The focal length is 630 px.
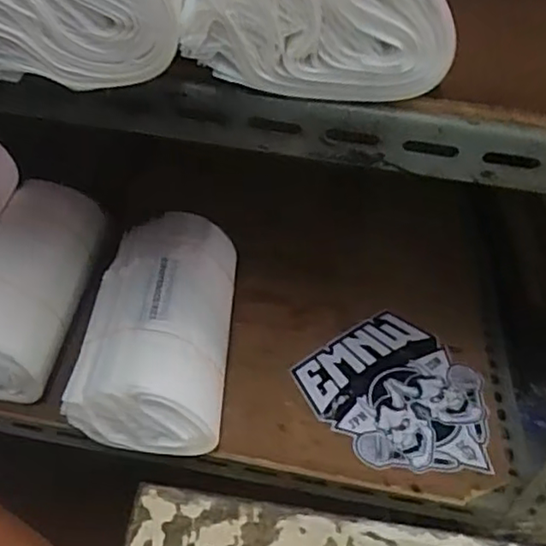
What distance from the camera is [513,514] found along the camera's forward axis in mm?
651

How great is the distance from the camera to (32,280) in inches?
26.30

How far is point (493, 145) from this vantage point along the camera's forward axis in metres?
0.391

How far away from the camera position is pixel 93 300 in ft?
2.241

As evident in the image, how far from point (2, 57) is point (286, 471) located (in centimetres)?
47.5

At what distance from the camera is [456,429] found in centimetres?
69.3

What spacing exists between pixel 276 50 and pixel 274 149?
73 millimetres

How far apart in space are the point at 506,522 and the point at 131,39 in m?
0.578

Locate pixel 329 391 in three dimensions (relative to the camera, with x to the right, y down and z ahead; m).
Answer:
(0.062, 0.131, 0.710)

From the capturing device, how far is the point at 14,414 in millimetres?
645

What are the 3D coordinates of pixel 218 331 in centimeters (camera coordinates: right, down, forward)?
(-5.7, 6.1, 65.8)

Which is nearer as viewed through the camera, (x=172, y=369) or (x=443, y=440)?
(x=172, y=369)

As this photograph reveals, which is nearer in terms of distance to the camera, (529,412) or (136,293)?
(136,293)

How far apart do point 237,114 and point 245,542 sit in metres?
0.421

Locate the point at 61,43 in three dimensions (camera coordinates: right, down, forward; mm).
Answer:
(-120, -130, 342)

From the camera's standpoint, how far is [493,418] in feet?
2.329

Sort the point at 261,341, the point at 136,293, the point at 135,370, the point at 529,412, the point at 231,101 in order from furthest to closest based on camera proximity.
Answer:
the point at 529,412
the point at 261,341
the point at 136,293
the point at 135,370
the point at 231,101

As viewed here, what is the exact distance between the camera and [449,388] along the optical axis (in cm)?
73.1

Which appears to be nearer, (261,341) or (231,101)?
(231,101)

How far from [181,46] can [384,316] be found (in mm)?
518

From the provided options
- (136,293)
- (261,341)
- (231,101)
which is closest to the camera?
(231,101)

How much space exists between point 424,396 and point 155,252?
339mm

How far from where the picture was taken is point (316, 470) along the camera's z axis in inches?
25.29
